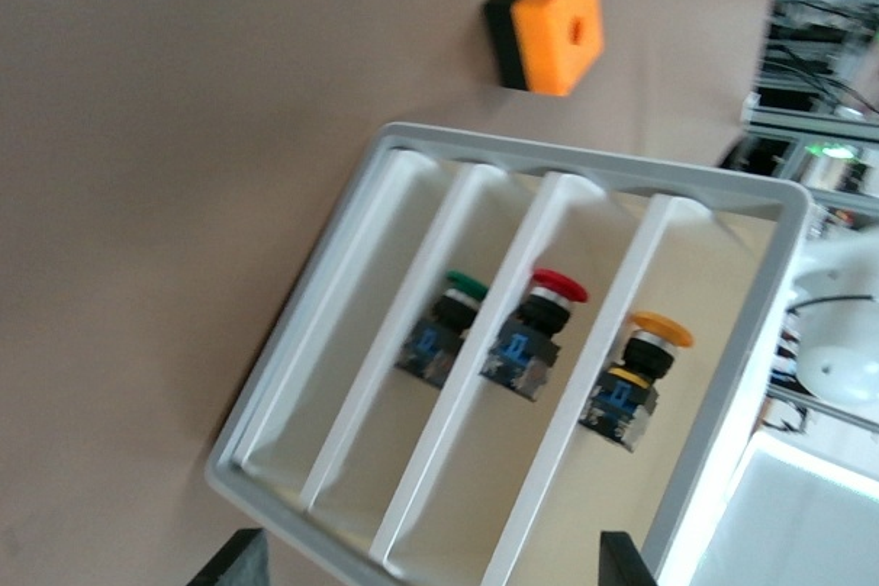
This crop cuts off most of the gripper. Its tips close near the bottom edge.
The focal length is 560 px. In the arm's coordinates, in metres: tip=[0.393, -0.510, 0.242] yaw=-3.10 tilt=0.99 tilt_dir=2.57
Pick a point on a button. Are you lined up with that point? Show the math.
Button: pixel (641, 372)
Where the gripper would land if it went straight down: (81, 311)
Gap right in the image ≈ 0.190 m
Gap up in the image ≈ -0.046 m
Image right, in the arm's axes = (cos(yaw), sin(yaw)) = (cos(-3.10), sin(-3.10)) = (-0.999, -0.042)
Image up, in the arm's axes = (-sin(yaw), cos(yaw)) = (0.042, -0.999)
Move = gap right × image right + gap up × image up = 0.190 × (-0.999, -0.042) + (-0.046) × (0.042, -0.999) = (-0.192, 0.038) m
New position = tip + move = (0.393, -0.510) + (-0.192, 0.038) = (0.201, -0.472) m
Length of the move = √((-0.192)² + 0.038²) = 0.196 m
Lined up (within 0.02 m)? 0.196 ≥ 0.02, so no
